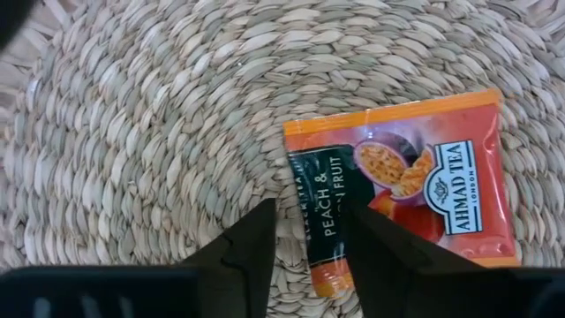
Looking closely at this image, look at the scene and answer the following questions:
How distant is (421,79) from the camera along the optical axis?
0.367 ft

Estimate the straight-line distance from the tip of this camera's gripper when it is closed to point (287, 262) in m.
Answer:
0.024

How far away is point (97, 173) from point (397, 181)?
0.117 m

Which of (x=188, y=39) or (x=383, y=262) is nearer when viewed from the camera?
(x=383, y=262)

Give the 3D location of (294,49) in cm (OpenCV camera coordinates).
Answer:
(0.4, -4.4, 11.1)

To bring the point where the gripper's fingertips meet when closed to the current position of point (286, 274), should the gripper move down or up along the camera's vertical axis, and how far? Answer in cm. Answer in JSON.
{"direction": "down", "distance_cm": 2.6}

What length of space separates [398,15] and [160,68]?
95 millimetres

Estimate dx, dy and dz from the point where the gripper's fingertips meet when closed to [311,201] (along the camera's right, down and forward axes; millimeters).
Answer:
(0, -4, 1)

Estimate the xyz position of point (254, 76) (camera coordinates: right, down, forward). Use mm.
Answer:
(-12, -33, 111)

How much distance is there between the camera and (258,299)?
0.073m

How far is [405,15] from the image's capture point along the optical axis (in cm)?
11.1

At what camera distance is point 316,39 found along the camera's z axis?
11.0 cm

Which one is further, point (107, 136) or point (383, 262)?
point (107, 136)

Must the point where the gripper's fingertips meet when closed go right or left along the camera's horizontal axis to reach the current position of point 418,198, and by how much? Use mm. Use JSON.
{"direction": "right", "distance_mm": 41}

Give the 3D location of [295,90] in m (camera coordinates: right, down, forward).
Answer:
(0.004, -0.028, 0.111)

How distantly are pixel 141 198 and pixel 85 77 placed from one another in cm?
5.2

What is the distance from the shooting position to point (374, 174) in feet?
0.358

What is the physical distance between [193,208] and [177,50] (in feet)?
0.203

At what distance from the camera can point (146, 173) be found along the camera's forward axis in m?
0.112

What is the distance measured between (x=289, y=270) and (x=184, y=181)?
0.180 feet

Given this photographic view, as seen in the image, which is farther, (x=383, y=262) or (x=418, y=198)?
(x=418, y=198)

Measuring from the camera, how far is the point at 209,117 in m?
0.111

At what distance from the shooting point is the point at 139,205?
112 millimetres

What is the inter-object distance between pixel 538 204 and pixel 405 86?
0.072m

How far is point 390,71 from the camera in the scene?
0.366ft
